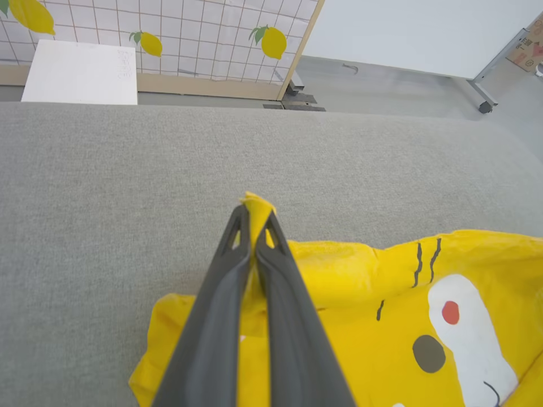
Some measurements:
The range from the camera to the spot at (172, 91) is 80.0 cm.
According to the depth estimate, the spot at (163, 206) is 23.1 cm from the camera.
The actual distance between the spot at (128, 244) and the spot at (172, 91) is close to 73.0 cm.
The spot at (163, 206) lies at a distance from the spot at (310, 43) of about 102.6 cm.
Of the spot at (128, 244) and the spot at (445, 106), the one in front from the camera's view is the spot at (128, 244).
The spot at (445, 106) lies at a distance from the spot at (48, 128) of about 163.9 cm.
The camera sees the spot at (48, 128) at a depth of 23.7 cm.
